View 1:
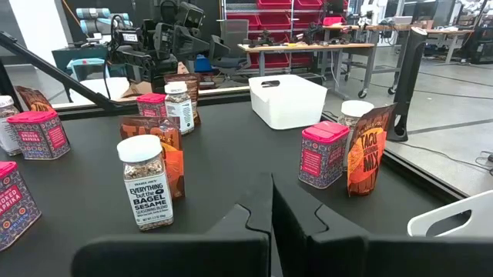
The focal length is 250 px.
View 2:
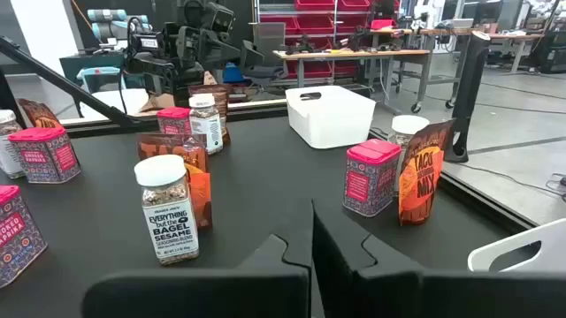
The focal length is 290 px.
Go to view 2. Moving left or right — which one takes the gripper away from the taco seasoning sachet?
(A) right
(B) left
B
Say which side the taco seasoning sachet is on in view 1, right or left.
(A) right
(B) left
A
